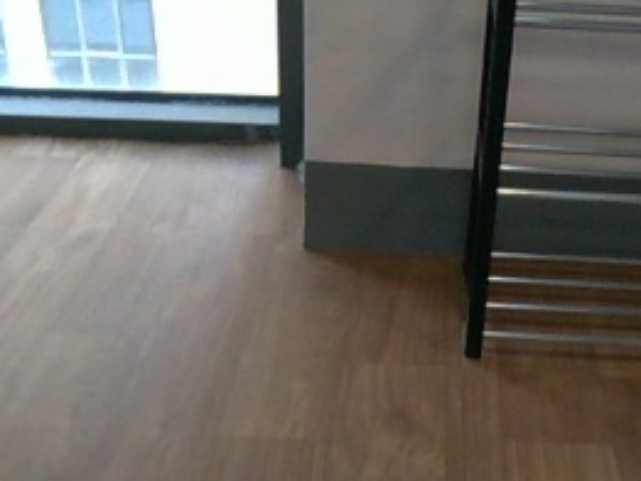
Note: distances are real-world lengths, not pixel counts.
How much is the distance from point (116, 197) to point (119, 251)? 0.16 metres.
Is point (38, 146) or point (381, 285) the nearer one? Point (381, 285).
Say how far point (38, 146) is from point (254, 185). 0.39 metres.
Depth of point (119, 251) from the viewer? 1.25 metres.
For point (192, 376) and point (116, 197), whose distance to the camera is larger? Point (116, 197).
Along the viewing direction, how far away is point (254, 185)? 1.41 metres.
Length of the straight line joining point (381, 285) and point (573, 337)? 0.25 metres.
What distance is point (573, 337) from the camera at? 0.99 metres.
